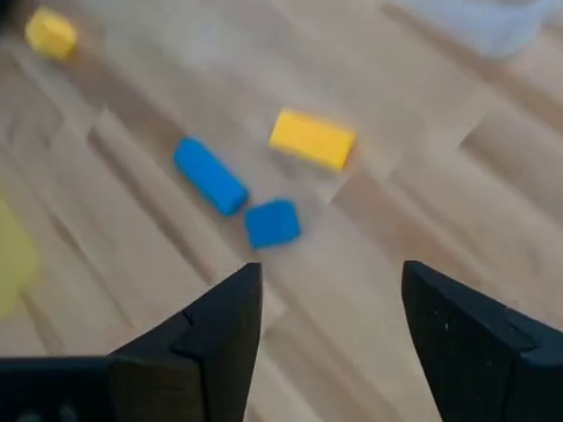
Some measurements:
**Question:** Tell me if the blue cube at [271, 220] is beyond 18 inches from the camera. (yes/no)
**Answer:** no

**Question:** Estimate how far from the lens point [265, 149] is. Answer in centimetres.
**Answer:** 32.2 centimetres from the camera.

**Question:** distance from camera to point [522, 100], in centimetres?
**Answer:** 24.3 centimetres.

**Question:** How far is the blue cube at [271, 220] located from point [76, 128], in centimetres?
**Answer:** Roughly 26.7 centimetres in a straight line.

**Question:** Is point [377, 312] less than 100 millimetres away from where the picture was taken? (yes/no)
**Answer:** no

